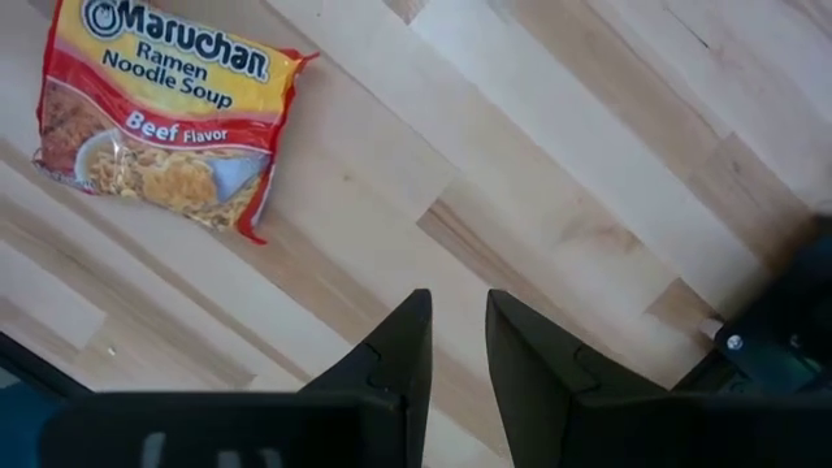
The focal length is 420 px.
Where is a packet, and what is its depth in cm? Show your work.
Position in the image: (169, 92)
Edge pixels: (42, 76), (276, 144)
Size in the image = sqrt((276 - 42)^2 + (144 - 76)^2) = 244 px
Actual size: about 12.3 cm
Distance from the camera = focal length * actual size / size in the image = 420 * 12.3 / 244 = 21.2 cm
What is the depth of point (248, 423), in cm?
3.5
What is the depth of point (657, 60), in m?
0.252
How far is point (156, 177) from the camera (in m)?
0.227
